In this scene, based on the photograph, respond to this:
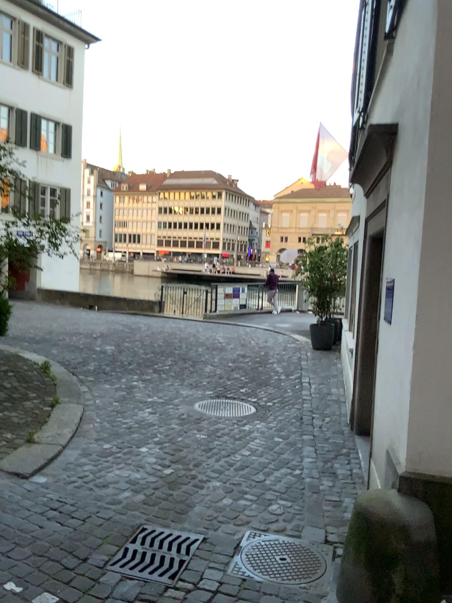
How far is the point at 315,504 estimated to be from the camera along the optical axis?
11.3 ft

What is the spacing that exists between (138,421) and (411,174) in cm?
343

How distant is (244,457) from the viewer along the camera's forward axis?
419cm

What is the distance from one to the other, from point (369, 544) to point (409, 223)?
153cm

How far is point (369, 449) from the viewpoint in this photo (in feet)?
11.8

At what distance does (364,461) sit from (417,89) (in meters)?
2.96

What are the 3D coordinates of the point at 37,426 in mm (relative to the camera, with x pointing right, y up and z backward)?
(-1627, -1141, -4344)

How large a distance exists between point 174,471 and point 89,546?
1.16 metres

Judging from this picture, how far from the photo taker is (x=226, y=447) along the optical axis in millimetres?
4367

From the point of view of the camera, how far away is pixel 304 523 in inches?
124

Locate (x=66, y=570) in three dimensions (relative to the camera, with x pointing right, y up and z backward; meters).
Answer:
(-0.78, -1.34, -2.45)

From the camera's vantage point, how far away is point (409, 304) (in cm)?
246

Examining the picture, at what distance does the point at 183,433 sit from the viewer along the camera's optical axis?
15.1 feet

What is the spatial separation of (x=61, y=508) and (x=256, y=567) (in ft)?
4.06

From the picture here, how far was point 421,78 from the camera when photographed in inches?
94.7

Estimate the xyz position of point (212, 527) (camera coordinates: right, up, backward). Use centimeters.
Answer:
(-8, -141, -304)

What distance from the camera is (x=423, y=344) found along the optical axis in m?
2.32
